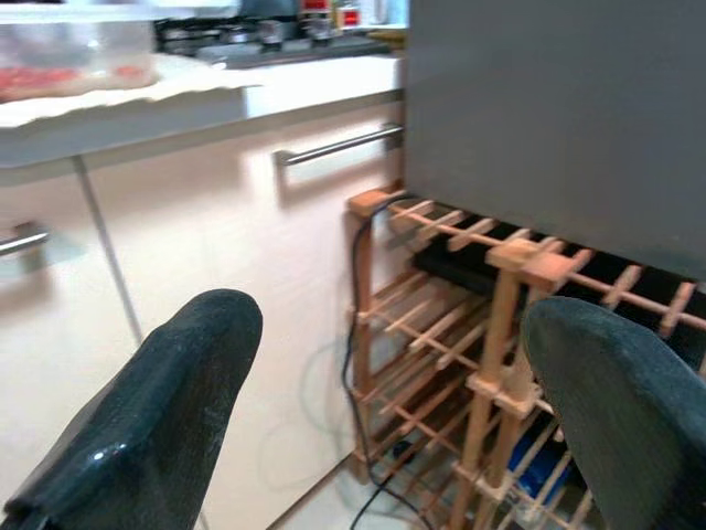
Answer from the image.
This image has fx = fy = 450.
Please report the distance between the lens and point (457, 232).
roughly 21 inches
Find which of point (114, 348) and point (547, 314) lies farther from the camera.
point (114, 348)
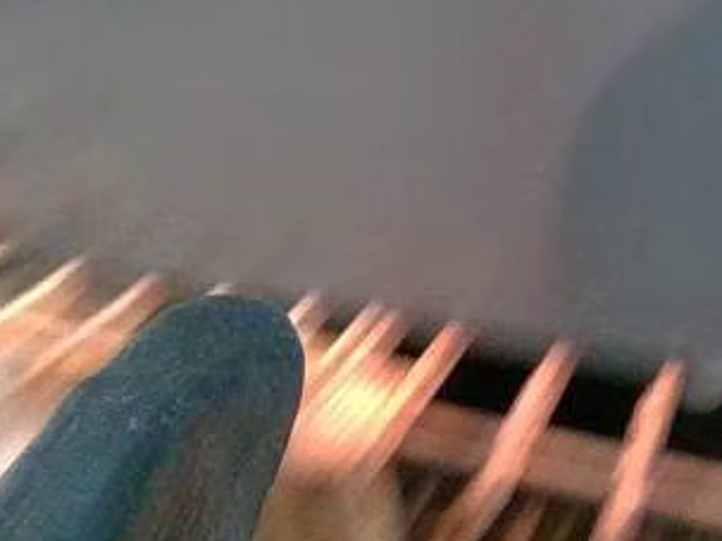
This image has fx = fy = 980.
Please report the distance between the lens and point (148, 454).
roughly 3 inches
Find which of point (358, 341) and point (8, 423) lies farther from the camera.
point (8, 423)
